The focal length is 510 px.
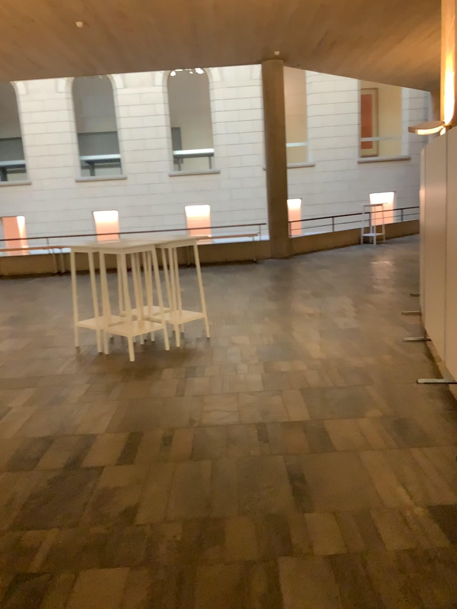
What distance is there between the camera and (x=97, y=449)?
3260 millimetres

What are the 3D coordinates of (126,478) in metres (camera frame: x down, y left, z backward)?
(1.03, 0.58, -2.90)

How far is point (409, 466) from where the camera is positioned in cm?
285

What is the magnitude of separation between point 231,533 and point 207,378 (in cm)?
213

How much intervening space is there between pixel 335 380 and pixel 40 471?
7.73 ft

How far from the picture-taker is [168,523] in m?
2.47

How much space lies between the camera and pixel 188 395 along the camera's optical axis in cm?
410

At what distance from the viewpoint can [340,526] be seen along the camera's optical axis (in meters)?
2.37

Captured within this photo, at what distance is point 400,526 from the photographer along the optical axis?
2350mm

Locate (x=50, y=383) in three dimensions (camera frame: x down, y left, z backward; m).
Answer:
(0.76, 1.59, -4.55)

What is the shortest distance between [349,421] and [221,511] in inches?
50.4

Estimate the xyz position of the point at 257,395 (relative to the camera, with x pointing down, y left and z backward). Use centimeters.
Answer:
(77, -23, -402)

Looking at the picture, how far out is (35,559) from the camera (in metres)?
2.28

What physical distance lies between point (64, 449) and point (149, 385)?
1.16 meters

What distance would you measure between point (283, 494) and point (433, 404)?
1.54m

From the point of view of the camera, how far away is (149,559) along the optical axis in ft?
7.33

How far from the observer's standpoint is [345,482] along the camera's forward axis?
272 centimetres
